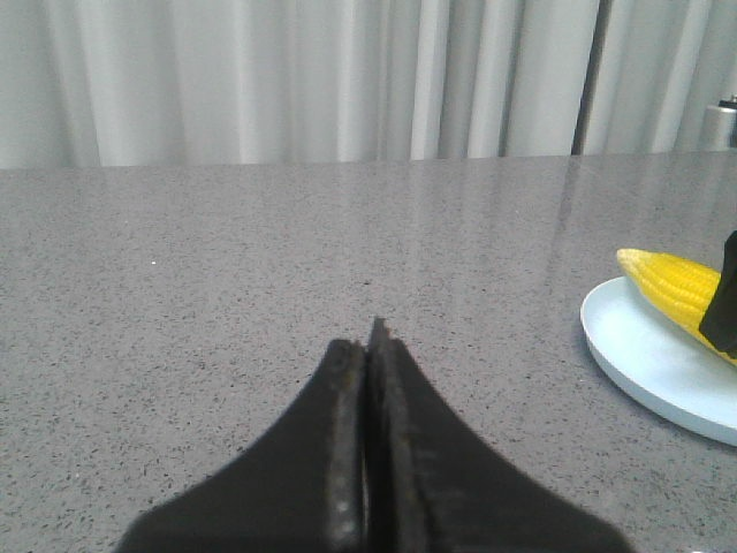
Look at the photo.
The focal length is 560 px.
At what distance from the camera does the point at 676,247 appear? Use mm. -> about 559 millimeters
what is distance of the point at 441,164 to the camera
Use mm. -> about 787 millimeters
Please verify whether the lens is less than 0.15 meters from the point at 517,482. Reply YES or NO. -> YES
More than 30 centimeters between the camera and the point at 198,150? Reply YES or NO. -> YES
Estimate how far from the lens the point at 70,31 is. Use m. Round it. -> about 0.67 meters
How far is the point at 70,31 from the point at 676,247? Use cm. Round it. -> about 71 centimeters
